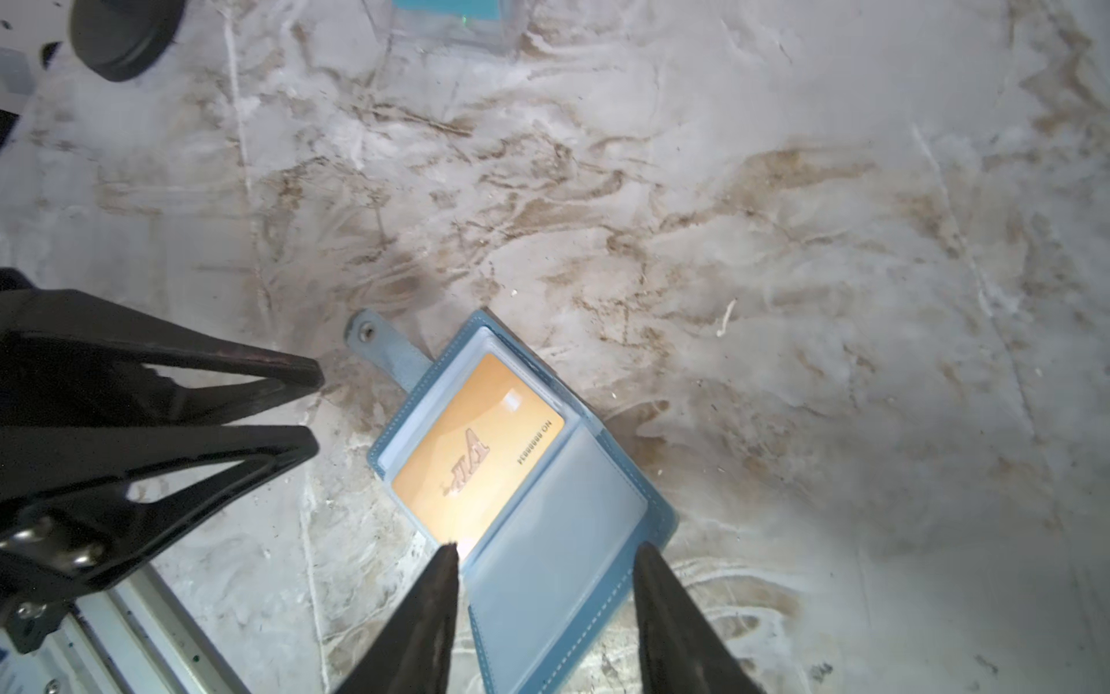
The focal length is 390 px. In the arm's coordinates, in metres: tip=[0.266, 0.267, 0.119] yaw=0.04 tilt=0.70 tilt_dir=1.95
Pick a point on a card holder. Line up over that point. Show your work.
Card holder: at (545, 569)
Where the gripper would land: (585, 508)
Offset right in the image ~ -0.017 m
Offset up in the image ~ -0.022 m
Image right, in the arm's axes = (cos(yaw), sin(yaw)) = (cos(0.04), sin(0.04)) = (0.999, 0.040)
Image up, in the arm's axes = (-sin(yaw), cos(yaw)) = (-0.040, 0.999)
Move = offset right * image right + offset up * image up = -0.017 * (0.999, 0.040) + (-0.022) * (-0.040, 0.999) = (-0.016, -0.023) m
Goal = tip + move = (0.266, 0.267) + (-0.016, -0.023) = (0.250, 0.244) m
Length of the move = sqrt((-0.016)**2 + (-0.023)**2) = 0.028 m
Lined up before the move (within 0.02 m)? 0.028 >= 0.02, so no
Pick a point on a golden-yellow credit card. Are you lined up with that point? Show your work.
Golden-yellow credit card: at (495, 429)
Where the gripper would land: (585, 508)
Offset right in the image ~ -0.049 m
Offset up in the image ~ 0.028 m
Image right, in the arm's axes = (cos(yaw), sin(yaw)) = (cos(0.04), sin(0.04)) = (0.999, 0.040)
Image up, in the arm's axes = (-sin(yaw), cos(yaw)) = (-0.040, 0.999)
Move = offset right * image right + offset up * image up = -0.049 * (0.999, 0.040) + 0.028 * (-0.040, 0.999) = (-0.050, 0.026) m
Goal = tip + move = (0.266, 0.267) + (-0.050, 0.026) = (0.216, 0.293) m
Length of the move = sqrt((-0.050)**2 + 0.026**2) = 0.056 m
Lined up (within 0.02 m)? 0.056 >= 0.02, so no
